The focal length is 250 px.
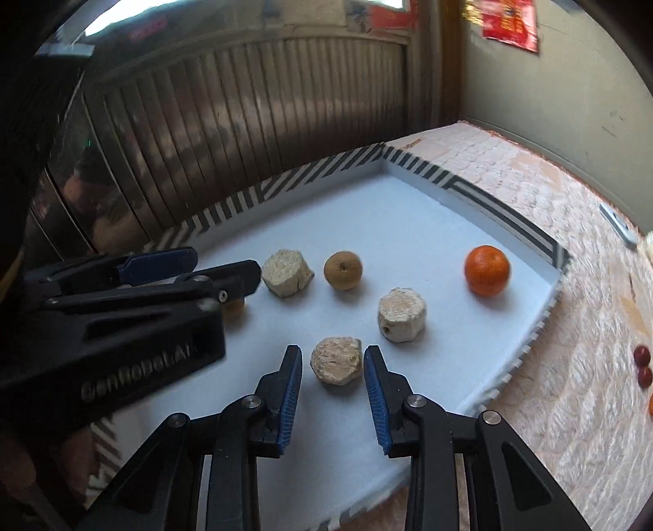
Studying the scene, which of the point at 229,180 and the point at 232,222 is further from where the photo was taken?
the point at 229,180

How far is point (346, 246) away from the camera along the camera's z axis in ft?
0.635

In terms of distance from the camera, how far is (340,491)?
0.093m

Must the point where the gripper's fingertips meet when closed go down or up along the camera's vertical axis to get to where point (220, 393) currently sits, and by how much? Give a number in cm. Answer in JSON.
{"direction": "down", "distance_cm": 2.5}

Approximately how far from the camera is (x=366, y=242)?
195 mm

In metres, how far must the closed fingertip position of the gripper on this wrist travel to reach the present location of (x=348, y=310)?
0.039

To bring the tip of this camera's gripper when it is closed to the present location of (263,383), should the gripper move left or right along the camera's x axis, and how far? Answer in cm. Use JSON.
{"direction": "left", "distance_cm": 2.5}

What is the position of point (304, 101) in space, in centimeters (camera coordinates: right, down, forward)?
(-3.8, -31.1, 32.8)

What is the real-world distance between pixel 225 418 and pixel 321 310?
3.98 inches

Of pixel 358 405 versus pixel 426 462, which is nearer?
pixel 426 462

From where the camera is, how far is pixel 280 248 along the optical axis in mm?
200

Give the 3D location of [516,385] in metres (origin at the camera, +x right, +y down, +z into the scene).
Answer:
(0.113, 0.057, 0.112)

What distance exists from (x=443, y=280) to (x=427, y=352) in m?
0.058

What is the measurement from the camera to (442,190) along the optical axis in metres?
0.210

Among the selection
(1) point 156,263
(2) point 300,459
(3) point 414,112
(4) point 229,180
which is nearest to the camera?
(2) point 300,459

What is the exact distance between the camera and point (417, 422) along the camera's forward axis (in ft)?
0.226

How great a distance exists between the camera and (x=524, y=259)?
0.163m

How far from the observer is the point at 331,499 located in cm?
9.1

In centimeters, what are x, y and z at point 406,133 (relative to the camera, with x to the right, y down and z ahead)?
(20.3, -40.5, 53.7)

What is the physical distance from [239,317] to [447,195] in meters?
0.209

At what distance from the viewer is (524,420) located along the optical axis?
9.8cm

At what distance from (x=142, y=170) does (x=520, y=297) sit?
0.418m

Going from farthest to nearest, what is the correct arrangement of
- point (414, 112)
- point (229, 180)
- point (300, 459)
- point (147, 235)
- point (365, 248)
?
point (414, 112) → point (229, 180) → point (147, 235) → point (365, 248) → point (300, 459)

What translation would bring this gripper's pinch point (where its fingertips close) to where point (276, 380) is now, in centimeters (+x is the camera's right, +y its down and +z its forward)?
(-2.1, -0.2, -3.8)

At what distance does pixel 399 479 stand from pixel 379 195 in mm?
233

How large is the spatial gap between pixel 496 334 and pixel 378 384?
0.100m

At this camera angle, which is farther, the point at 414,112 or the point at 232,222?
the point at 414,112
